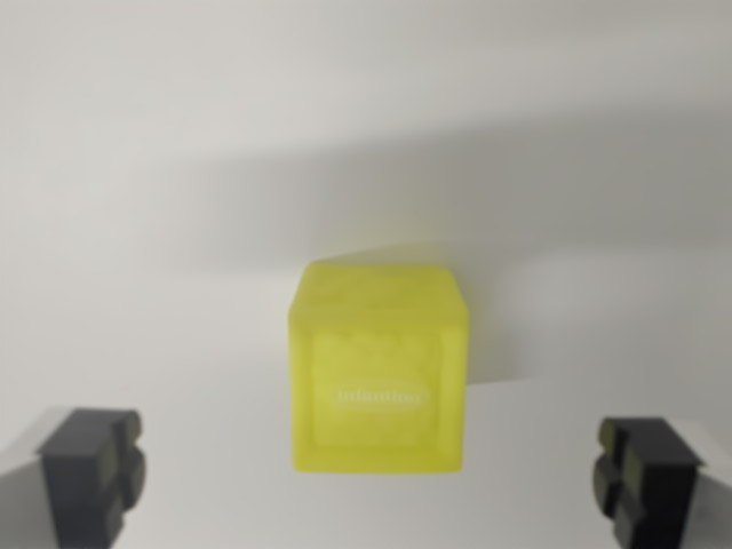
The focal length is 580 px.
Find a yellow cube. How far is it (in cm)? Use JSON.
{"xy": [380, 331], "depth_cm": 17.3}
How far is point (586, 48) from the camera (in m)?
0.197
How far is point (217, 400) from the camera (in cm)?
23.6
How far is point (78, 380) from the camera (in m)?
0.234
